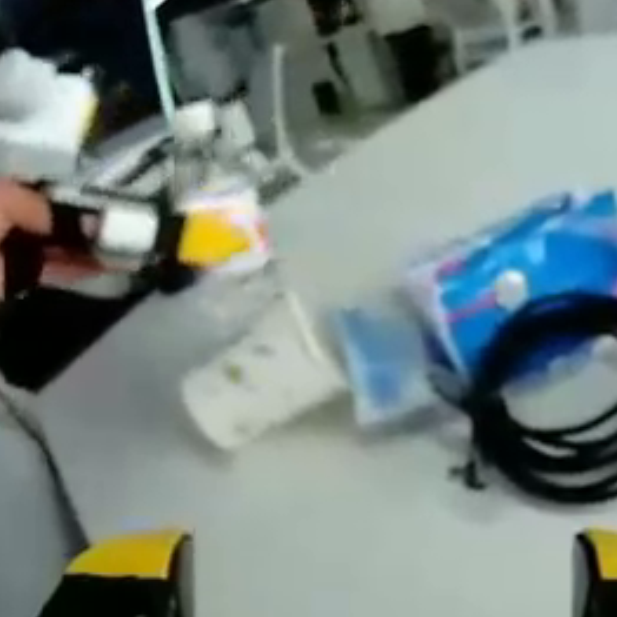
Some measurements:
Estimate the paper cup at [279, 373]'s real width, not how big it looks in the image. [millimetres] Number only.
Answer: 51
